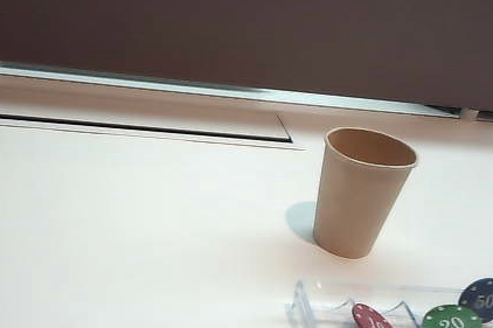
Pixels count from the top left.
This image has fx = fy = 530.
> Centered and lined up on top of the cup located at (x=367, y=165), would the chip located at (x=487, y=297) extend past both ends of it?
no
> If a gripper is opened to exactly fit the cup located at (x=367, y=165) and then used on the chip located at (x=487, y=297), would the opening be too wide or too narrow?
too wide
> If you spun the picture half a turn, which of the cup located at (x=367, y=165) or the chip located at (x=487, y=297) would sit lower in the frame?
the cup
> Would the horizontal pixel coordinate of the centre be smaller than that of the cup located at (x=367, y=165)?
yes
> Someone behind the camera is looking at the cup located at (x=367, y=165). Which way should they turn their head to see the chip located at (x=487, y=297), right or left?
right
